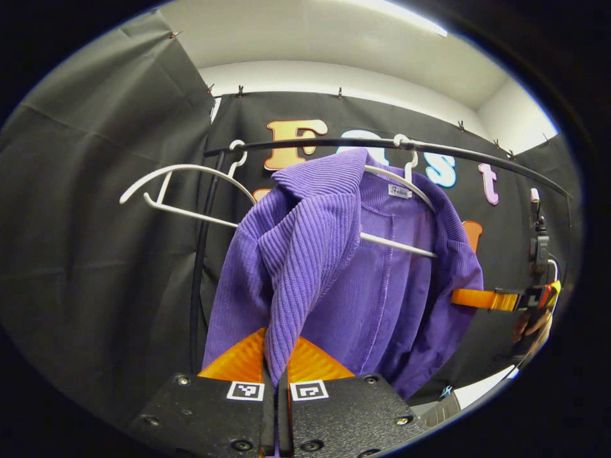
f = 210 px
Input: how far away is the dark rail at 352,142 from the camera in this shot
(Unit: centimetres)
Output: 29.7 centimetres.
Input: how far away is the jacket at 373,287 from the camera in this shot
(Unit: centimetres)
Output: 24.6 centimetres.
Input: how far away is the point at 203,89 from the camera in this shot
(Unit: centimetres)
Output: 74.3 centimetres.
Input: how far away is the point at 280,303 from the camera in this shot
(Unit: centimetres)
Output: 10.8 centimetres.
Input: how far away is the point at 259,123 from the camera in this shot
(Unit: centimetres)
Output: 89.6 centimetres.
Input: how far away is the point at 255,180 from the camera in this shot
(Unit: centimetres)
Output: 83.2 centimetres.
